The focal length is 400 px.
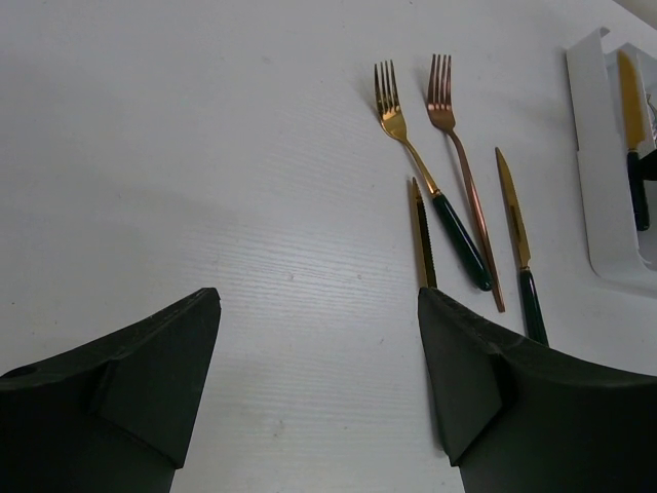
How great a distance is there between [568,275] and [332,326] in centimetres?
24.6

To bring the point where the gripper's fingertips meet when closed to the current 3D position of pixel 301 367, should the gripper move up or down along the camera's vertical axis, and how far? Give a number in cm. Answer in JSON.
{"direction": "down", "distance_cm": 5.2}

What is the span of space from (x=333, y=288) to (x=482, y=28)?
0.319 meters

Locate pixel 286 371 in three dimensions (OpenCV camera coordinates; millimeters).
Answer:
(-26, 69, 234)

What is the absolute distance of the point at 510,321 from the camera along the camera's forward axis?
0.321 meters

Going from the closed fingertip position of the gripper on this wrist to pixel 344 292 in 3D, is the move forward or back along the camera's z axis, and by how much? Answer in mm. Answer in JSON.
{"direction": "forward", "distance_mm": 113}

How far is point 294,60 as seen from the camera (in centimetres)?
28.7

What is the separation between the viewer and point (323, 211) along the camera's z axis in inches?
10.61

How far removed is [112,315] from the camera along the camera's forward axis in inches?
7.96

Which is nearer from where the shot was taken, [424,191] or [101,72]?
[101,72]

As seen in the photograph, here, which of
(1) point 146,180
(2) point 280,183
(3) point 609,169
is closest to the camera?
(1) point 146,180

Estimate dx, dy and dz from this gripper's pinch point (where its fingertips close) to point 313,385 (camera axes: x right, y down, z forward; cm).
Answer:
(-0.5, 6.3, 9.0)

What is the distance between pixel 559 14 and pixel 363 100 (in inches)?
13.17

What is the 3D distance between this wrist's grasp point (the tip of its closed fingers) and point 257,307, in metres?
0.095

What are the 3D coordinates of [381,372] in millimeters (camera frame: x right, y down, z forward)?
(32, 78, 261)

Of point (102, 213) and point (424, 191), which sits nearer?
point (102, 213)

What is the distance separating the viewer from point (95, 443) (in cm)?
7.2

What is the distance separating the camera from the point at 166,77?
0.797ft

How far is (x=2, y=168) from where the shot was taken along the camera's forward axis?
0.196 m

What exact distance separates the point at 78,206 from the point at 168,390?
0.148 m

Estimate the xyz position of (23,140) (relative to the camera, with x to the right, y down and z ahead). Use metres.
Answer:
(-0.157, -0.057, 0.203)

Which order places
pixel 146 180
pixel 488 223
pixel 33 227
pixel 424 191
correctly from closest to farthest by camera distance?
1. pixel 33 227
2. pixel 146 180
3. pixel 424 191
4. pixel 488 223

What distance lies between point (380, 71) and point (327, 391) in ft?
0.806

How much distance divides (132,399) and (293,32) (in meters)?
0.283

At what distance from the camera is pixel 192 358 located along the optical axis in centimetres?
12.1

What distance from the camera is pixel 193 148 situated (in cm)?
24.0

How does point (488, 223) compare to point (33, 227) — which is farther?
point (488, 223)
